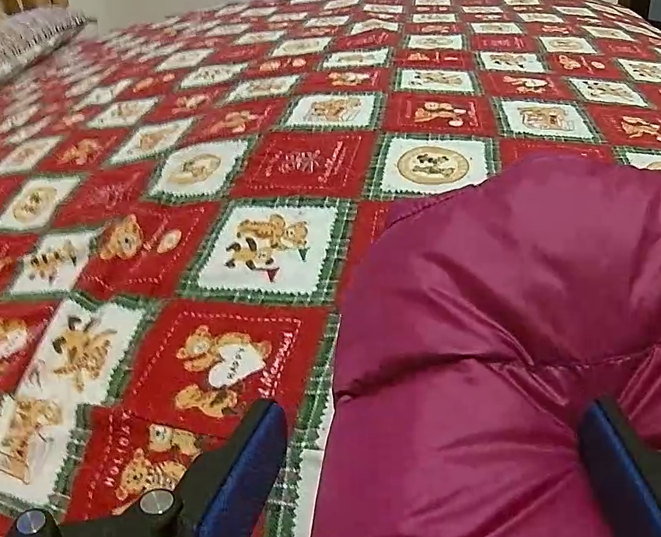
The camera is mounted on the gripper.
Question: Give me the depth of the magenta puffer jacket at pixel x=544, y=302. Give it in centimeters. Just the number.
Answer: 10.9

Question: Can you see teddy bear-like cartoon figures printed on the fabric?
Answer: Yes, in many of the squares.

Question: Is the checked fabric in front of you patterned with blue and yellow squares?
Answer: No, mainly red and white squares.

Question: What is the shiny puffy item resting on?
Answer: It is resting on a bedspread with a checked, cartoon-character pattern.

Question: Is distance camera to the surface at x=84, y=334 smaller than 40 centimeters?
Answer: Yes

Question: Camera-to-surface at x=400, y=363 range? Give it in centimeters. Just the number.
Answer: 11.2

